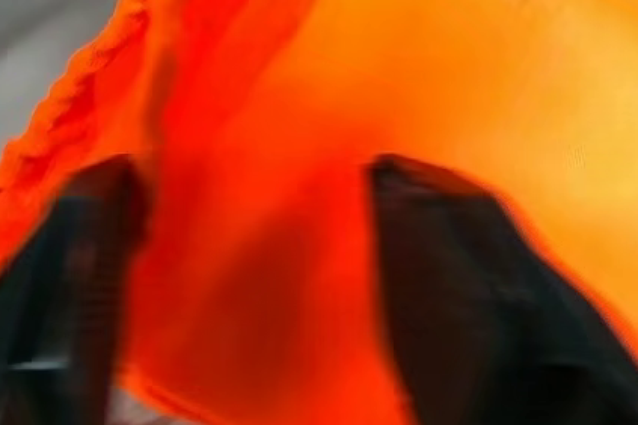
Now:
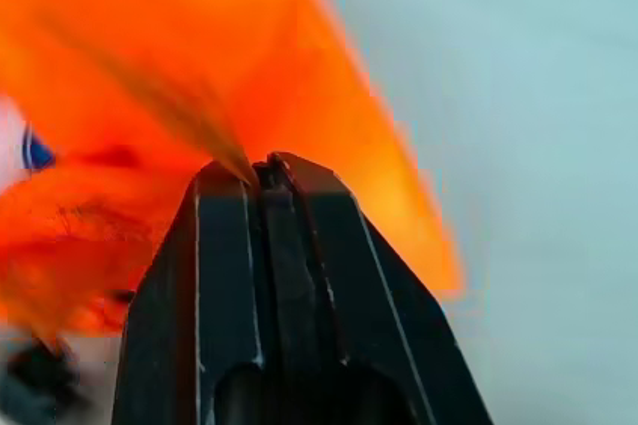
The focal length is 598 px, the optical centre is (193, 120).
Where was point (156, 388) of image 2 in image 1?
on the gripper
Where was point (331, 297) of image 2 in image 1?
on the gripper
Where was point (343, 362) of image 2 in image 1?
on the gripper
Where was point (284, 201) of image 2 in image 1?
on the gripper
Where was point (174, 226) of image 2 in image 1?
on the gripper
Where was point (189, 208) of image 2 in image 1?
on the gripper
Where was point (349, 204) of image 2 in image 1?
on the gripper
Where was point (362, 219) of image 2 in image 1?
on the gripper
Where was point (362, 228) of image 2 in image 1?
on the gripper
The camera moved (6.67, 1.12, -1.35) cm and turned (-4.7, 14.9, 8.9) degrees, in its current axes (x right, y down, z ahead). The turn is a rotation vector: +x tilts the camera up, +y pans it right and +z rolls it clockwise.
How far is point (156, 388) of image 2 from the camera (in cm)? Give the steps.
Match in image 1: it moves with the camera, so can't triangulate
Depth by eye ≈ 5.6 cm
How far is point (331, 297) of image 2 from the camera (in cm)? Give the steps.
Match in image 1: it moves with the camera, so can't triangulate
Depth by eye ≈ 6.2 cm
